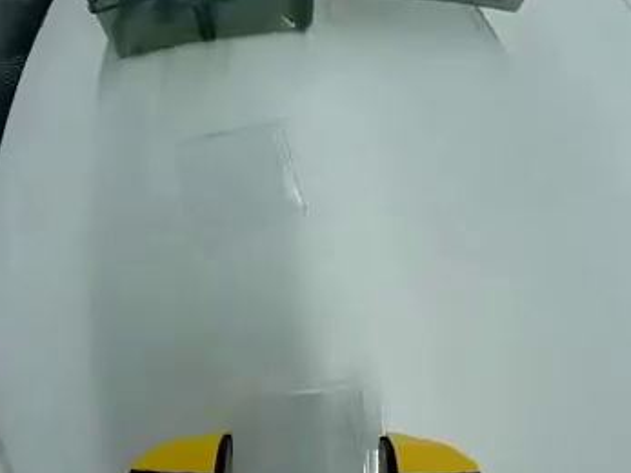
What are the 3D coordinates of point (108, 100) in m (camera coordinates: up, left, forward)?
(0.075, 0.109, 0.174)

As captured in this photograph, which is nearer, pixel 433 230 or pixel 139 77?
pixel 433 230

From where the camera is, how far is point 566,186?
171 mm

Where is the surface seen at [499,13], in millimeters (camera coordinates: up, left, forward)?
(159, -131, 215)

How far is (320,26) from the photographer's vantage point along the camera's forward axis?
0.195m

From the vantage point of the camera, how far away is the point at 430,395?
136 mm

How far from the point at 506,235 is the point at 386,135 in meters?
0.072

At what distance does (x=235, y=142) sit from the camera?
0.167 meters

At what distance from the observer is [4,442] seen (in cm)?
11.5

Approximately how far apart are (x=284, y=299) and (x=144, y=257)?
0.201 ft

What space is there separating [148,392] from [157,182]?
0.090 metres

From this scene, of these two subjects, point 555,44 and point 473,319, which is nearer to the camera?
point 473,319

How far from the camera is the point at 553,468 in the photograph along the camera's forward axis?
0.126 metres

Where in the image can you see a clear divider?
[308,424]

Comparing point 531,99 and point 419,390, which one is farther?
point 531,99

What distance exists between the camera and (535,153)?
0.577 ft

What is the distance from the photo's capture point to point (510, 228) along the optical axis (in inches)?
6.33

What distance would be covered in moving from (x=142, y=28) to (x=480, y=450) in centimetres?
25.4
